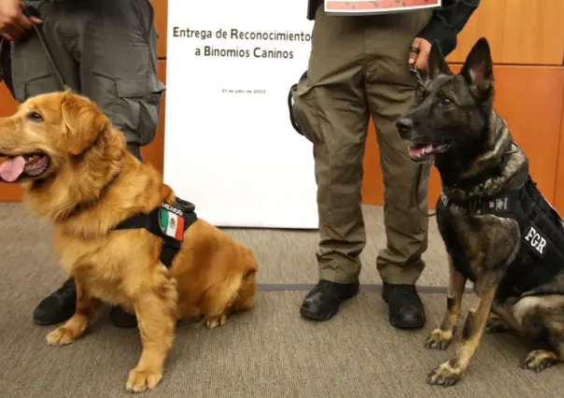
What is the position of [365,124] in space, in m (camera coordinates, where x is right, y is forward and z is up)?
(0.36, 2.24, 0.32)

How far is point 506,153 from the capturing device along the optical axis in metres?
1.75

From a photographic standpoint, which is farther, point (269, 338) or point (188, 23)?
point (188, 23)

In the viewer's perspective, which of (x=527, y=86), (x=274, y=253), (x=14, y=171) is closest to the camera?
(x=14, y=171)

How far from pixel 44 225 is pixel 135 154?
66.3 inches

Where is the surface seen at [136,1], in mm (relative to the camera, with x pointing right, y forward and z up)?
(-559, 2020, 761)

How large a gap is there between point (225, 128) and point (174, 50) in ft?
1.94

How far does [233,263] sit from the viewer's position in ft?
6.95

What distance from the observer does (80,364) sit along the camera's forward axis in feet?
6.00

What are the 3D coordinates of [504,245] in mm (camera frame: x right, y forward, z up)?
(734, 1728, -152)

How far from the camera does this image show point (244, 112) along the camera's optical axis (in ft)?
11.4

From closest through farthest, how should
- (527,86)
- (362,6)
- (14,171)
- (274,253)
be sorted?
(14,171) → (362,6) → (274,253) → (527,86)

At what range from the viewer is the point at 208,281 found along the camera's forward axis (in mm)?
2014

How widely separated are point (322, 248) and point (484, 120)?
95 centimetres

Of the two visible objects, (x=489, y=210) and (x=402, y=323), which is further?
(x=402, y=323)

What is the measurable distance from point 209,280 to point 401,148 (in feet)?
3.03

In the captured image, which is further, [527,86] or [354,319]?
[527,86]

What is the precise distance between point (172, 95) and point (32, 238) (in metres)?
1.25

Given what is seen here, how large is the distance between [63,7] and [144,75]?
36 cm

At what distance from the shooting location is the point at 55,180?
5.44 feet

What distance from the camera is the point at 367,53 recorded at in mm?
2043

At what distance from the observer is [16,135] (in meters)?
1.55

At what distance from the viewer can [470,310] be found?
1790 millimetres
